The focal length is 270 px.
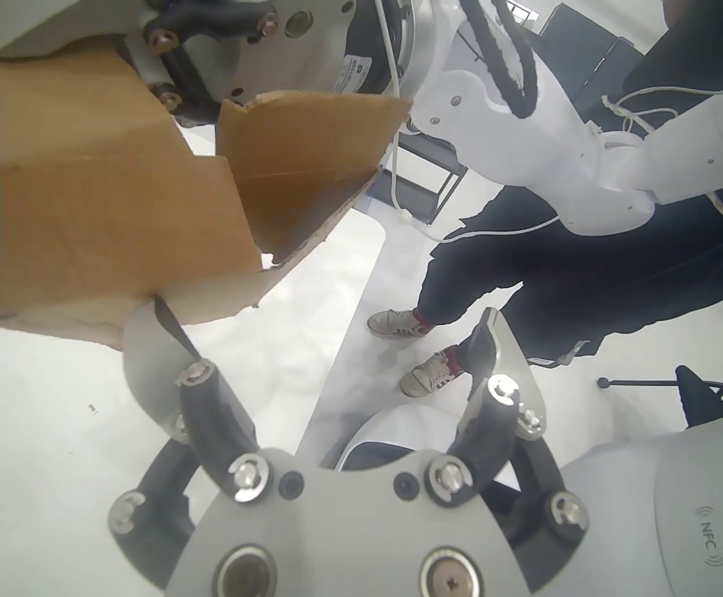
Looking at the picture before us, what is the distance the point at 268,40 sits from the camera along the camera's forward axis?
0.097 meters

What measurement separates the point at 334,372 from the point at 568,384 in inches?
52.24

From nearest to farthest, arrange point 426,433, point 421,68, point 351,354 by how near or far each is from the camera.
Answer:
point 421,68 → point 426,433 → point 351,354

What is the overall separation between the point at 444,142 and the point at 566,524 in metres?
2.130

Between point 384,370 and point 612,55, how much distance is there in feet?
14.893

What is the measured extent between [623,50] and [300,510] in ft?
16.462

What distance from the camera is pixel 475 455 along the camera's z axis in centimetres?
6.3

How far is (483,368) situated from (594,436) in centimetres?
181.6

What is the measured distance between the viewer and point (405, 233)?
1.782 meters

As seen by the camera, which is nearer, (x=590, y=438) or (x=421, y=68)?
(x=421, y=68)

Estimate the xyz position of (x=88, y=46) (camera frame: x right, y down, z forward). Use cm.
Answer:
(-7.9, -7.5, 7.0)

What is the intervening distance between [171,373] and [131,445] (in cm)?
27.3

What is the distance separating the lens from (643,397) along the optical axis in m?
1.540

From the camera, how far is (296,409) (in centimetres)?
32.3

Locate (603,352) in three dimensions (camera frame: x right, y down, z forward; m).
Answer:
(1.633, 0.351, 1.665)

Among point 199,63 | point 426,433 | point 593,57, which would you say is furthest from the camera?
point 593,57

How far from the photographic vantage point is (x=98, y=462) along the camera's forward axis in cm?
23.8

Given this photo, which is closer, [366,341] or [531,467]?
[531,467]

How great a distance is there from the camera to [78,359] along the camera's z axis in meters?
0.281

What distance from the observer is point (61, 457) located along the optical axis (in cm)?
23.0

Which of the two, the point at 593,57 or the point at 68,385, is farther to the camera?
the point at 593,57

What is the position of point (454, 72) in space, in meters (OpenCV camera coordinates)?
(0.064, -0.141, 0.161)

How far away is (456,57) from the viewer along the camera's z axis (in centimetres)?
15.7
